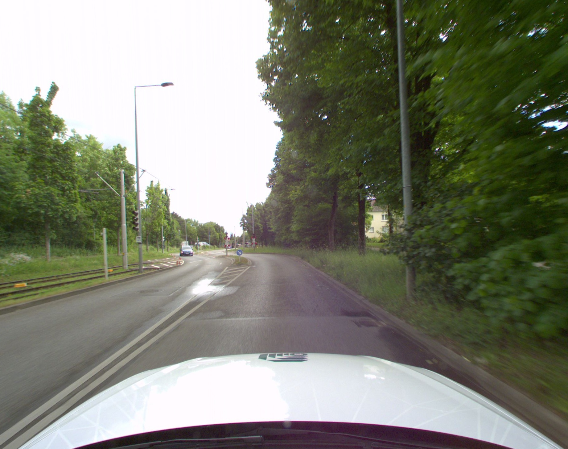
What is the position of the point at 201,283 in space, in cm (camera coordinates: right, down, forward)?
(-313, 220, 1108)

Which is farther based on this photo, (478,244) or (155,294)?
(155,294)

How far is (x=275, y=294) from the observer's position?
831cm

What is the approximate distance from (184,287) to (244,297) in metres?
3.30

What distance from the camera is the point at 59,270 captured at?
20.2 metres

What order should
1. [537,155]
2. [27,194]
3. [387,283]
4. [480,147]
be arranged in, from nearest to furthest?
[537,155] → [480,147] → [387,283] → [27,194]

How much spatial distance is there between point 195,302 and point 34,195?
1933cm

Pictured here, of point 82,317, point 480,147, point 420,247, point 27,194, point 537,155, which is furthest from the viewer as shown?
point 27,194

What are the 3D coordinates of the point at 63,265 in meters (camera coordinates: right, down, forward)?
(-16.22, 3.02, 21.50)

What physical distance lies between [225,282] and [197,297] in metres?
2.86

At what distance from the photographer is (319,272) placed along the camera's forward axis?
1283cm

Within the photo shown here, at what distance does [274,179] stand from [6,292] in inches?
1162

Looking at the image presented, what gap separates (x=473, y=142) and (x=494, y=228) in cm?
131

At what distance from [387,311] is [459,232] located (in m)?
1.89

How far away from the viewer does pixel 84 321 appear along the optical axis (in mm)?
5767

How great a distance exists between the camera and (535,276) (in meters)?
3.43

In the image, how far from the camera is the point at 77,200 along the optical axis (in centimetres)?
2180

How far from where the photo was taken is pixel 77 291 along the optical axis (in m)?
9.44

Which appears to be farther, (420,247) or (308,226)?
(308,226)

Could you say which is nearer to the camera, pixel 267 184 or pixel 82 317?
pixel 82 317

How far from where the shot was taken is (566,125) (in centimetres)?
396

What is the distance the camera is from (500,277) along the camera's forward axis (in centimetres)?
388

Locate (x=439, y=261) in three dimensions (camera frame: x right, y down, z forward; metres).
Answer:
(2.89, 0.68, 5.60)
